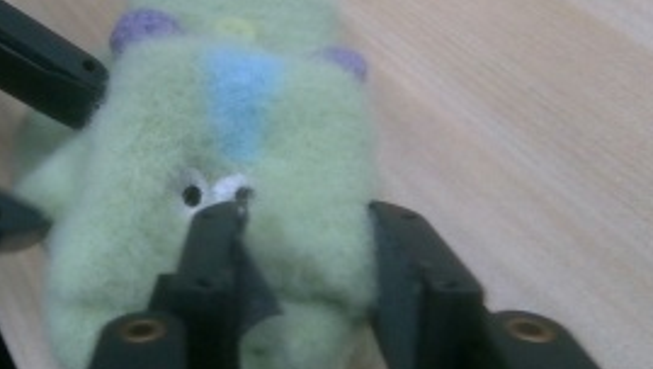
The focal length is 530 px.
which one is more distant the spot at (3, 15) or the spot at (76, 18)
[a] the spot at (3, 15) [b] the spot at (76, 18)
Answer: b
What depth would a depth sensor at the camera report for the spot at (513, 207)?
[a] 14.2 cm [b] 56.9 cm [c] 7.1 cm [d] 28.4 cm
Answer: a
Which one is more in the foreground, the cloth at pixel (251, 146) or the spot at (382, 297)?
[a] the cloth at pixel (251, 146) [b] the spot at (382, 297)
Answer: b
depth check: the spot at (15, 108) beyond the spot at (491, 338)?
[a] No [b] Yes
Answer: b
